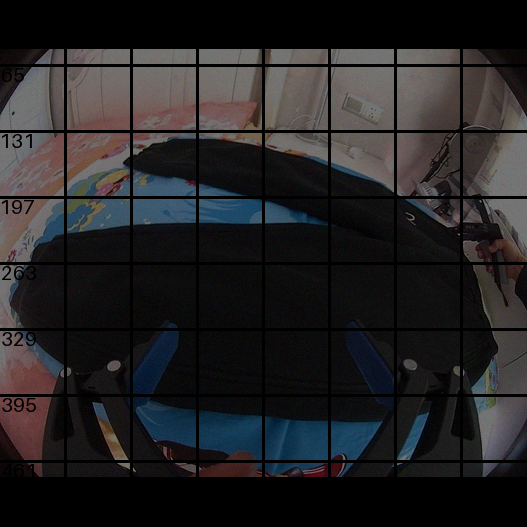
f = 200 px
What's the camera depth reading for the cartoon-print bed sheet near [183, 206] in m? About 0.269 metres
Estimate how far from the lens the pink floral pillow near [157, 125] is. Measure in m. About 0.510 metres
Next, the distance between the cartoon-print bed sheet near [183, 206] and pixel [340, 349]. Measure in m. About 0.265 metres
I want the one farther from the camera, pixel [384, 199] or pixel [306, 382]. Pixel [384, 199]
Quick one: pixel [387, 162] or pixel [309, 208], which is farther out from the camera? Pixel [387, 162]
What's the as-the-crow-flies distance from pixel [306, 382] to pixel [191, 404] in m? About 0.095 metres
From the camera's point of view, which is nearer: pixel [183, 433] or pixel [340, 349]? Pixel [183, 433]
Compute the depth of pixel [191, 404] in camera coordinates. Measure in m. About 0.126 metres
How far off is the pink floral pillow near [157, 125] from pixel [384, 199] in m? About 0.722 metres
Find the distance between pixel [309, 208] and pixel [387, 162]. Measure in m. About 0.779 metres
